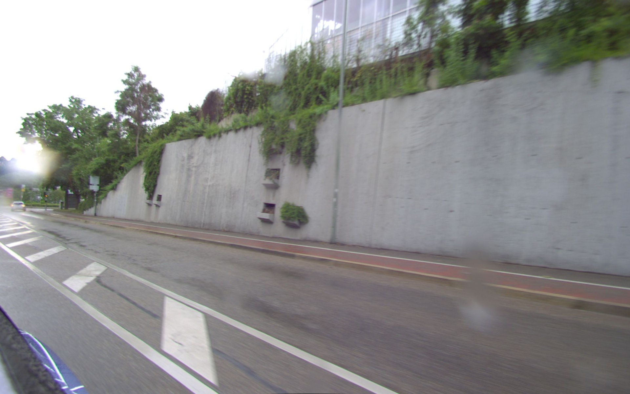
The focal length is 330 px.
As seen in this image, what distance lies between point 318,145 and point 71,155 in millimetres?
40468

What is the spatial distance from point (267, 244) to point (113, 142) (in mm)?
18623

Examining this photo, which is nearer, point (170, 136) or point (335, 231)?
point (335, 231)

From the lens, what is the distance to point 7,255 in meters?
11.2

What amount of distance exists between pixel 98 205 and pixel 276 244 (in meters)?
29.5

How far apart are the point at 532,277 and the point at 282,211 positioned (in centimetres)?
838

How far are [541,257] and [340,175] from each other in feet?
18.6

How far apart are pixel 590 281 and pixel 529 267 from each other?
996 mm

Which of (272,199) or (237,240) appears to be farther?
(237,240)

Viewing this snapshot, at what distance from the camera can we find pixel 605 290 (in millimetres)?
6147

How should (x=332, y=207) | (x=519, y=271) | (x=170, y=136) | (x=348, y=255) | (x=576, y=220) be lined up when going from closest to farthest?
1. (x=576, y=220)
2. (x=519, y=271)
3. (x=348, y=255)
4. (x=332, y=207)
5. (x=170, y=136)

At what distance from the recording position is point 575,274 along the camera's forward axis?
6473mm

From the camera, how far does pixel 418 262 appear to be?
343 inches

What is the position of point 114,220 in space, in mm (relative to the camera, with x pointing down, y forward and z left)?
(2125, 29134, 17396)

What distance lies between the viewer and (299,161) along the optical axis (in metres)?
12.5

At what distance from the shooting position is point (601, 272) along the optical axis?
6.20m

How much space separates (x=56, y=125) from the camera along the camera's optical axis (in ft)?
139

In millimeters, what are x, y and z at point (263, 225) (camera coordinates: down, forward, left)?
(1157, 13436, 1924)

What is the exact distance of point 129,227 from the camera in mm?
26075

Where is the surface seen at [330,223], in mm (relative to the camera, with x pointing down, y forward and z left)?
(917, 11072, -703)

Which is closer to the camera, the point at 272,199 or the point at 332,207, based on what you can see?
the point at 332,207

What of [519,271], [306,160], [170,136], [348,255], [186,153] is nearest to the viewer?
[519,271]

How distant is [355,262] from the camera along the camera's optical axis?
10.0 metres
